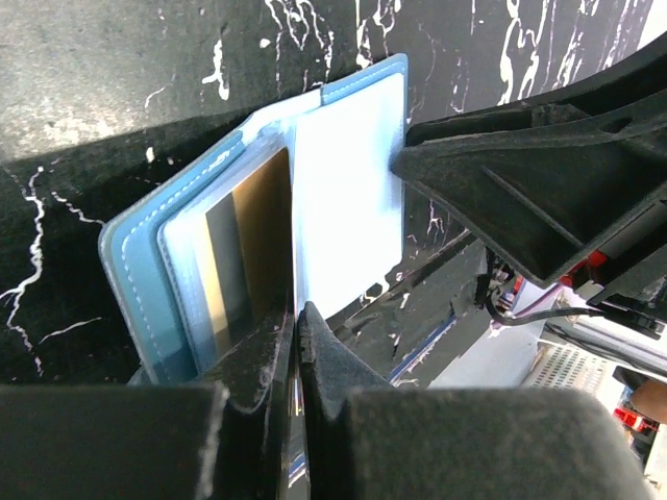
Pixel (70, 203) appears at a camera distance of 11cm.
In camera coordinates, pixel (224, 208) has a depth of 11cm.
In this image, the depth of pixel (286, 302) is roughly 14cm.
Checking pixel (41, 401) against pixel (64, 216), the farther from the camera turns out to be pixel (64, 216).
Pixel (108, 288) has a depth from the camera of 12cm.
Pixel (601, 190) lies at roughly 17cm from the camera.
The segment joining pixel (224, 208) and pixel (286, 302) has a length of 4cm.
